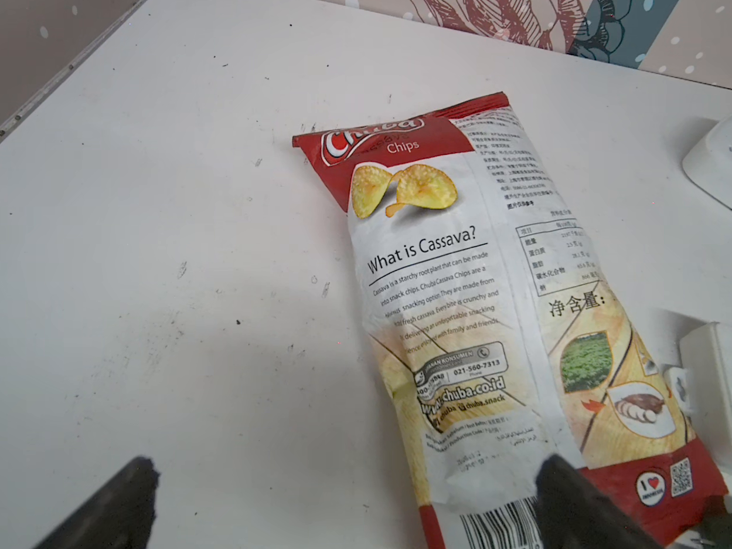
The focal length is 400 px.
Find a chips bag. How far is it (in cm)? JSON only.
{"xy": [483, 302], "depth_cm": 22.2}
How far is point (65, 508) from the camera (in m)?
0.195
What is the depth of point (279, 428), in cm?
22.2
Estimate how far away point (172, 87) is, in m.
0.374
